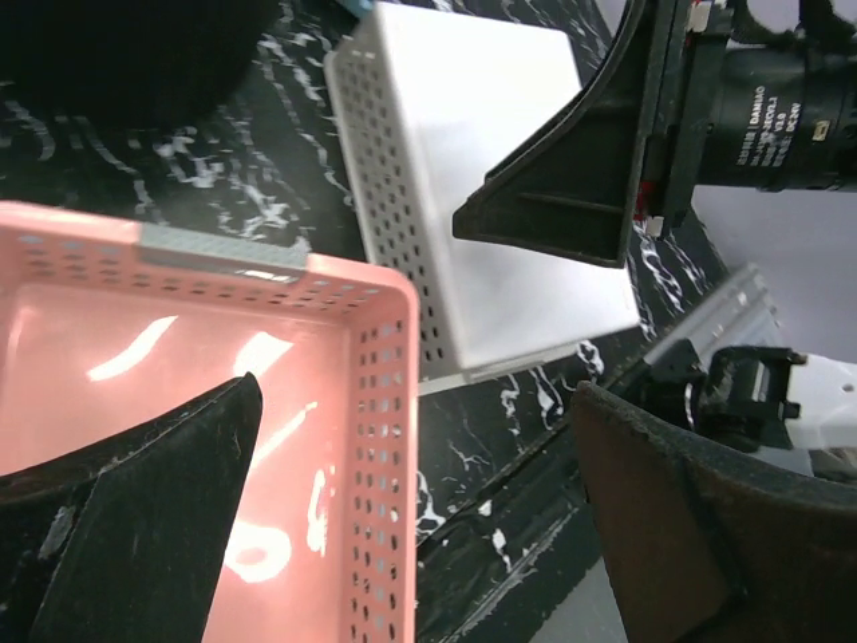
Question: How far ahead of the fingertips, along the approach axis, is the white basket at 438,93 in m? Roughly is fine.
Answer: The remaining forward travel before the fingers are even with the white basket at 438,93 is 0.29 m.

Question: What forward distance along the tool axis separates the fingertips from the pink basket at 129,318 in m? Roughly is fine.
Answer: For the fingertips to be even with the pink basket at 129,318, the arm must advance 0.12 m.

Question: Operator question: is the white basket at 438,93 to the gripper's left in this view? Reply YES or NO.
Answer: NO

Question: Compared with the jaws, is the pink basket at 129,318 on the left or the right?
Answer: With respect to the fingers, the pink basket at 129,318 is located on the left.

